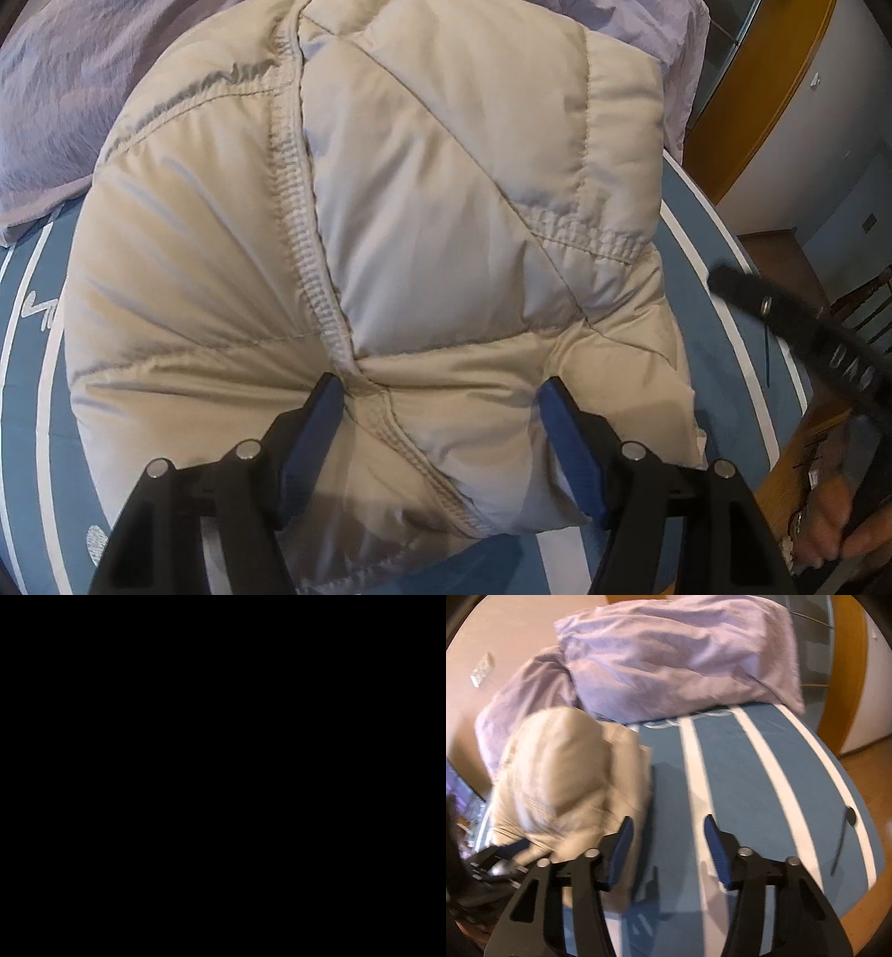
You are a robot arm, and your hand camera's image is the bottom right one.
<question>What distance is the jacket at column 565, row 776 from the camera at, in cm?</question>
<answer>about 12.8 cm</answer>
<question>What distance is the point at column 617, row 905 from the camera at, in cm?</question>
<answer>about 13.6 cm</answer>
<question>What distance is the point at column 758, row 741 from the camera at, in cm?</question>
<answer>about 29.7 cm</answer>
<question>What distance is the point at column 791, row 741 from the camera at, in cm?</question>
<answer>about 27.7 cm</answer>
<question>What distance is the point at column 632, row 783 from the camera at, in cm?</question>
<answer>about 17.7 cm</answer>
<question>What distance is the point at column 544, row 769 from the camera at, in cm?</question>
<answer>about 12.1 cm</answer>
